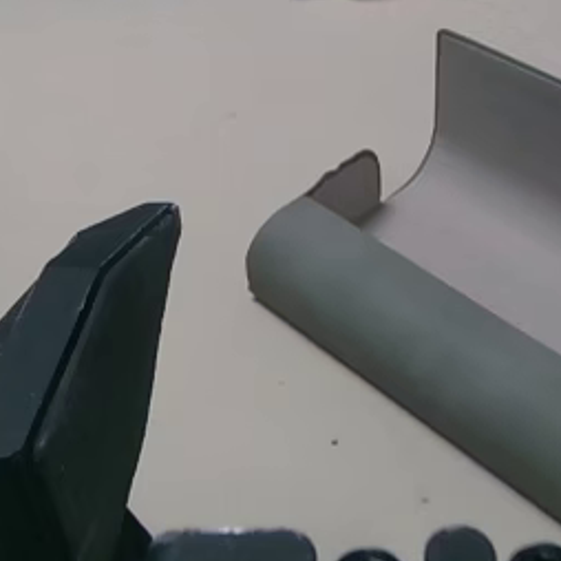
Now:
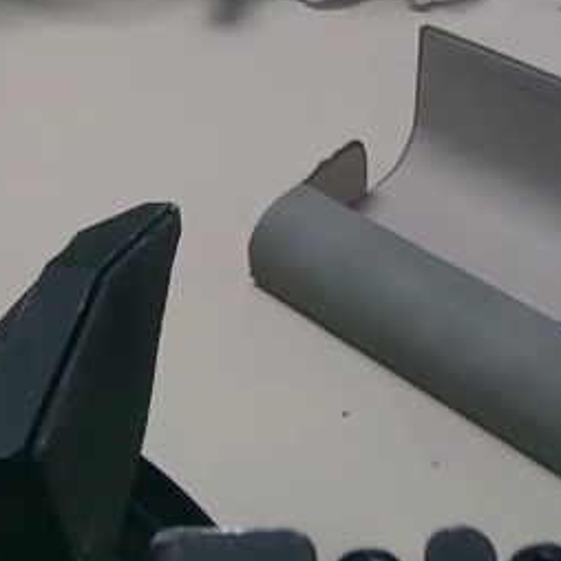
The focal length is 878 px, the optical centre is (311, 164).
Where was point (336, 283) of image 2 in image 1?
[335, 303]
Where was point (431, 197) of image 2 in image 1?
[449, 210]
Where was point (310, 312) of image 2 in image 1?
[308, 331]
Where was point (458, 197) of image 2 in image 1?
[477, 211]
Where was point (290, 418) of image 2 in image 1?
[277, 444]
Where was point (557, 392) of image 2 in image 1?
[559, 431]
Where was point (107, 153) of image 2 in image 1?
[118, 155]
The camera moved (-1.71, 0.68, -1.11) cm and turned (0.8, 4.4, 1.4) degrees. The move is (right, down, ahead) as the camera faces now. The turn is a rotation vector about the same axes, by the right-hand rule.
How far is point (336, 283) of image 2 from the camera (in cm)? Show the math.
In image 1: (335, 303)
Lens distortion: small
Corrected for the turn = (335, 303) rotated by (-0.8, -4.4, -1.4) degrees = (271, 316)
Shift in x = 271 - 336 = -65 px
Pixels from centre = 271 - 311 = -40 px
Depth = (focal length * move right - pixels from centre * move ahead) / shift = (878 * (-1.71) - (-40) * (-1.11)) / (-65) = (-1501.38 - 44.4) / (-65) = -1545.78 / (-65) = 23.8 cm
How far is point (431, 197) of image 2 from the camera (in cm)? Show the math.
In image 1: (449, 210)
Lens distortion: small
Corrected for the turn = (449, 210) rotated by (-0.8, -4.4, -1.4) degrees = (382, 219)
Shift in x = 382 - 431 = -49 px
Pixels from centre = 382 - 311 = 71 px
Depth = (focal length * move right - pixels from centre * move ahead) / shift = (878 * (-1.71) - 71 * (-1.11)) / (-49) = (-1501.38 - (-78.81)) / (-49) = -1422.57 / (-49) = 29.0 cm
